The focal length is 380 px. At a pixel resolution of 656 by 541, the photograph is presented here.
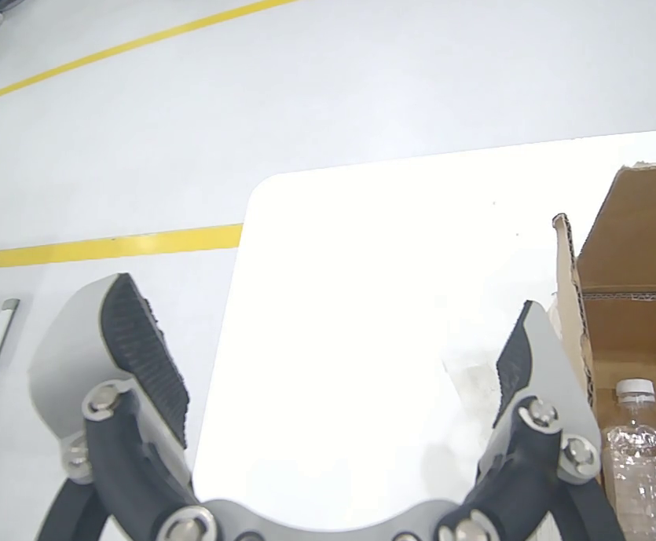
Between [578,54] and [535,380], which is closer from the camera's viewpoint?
[535,380]

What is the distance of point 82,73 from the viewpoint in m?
2.296

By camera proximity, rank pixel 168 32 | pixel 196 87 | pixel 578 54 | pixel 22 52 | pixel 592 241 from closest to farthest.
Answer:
pixel 592 241 → pixel 578 54 → pixel 196 87 → pixel 168 32 → pixel 22 52

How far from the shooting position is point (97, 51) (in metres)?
2.358

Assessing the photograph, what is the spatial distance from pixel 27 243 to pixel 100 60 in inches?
51.02

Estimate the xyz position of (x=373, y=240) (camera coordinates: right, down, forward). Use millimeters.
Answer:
(62, -40, 513)

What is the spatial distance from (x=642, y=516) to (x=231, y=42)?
7.561ft

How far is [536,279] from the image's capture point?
430mm

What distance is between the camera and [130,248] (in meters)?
1.519

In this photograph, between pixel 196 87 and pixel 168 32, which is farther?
pixel 168 32

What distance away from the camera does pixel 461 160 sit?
527 mm

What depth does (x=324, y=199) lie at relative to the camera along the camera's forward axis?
56.6 centimetres

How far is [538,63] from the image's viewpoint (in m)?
1.352

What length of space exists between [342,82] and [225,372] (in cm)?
144.6

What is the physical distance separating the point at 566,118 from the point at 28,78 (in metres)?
3.225

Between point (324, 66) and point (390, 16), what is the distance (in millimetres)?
385

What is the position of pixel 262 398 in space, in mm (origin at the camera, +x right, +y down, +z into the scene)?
(-81, 160, 463)

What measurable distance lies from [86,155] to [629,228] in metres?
2.261

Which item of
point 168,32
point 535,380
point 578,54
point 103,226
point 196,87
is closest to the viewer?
point 535,380

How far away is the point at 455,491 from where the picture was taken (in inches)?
14.32

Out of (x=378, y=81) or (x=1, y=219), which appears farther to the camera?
(x=1, y=219)

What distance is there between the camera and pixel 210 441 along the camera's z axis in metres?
0.457

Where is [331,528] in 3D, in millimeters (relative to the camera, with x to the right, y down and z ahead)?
(3, 274, 381)
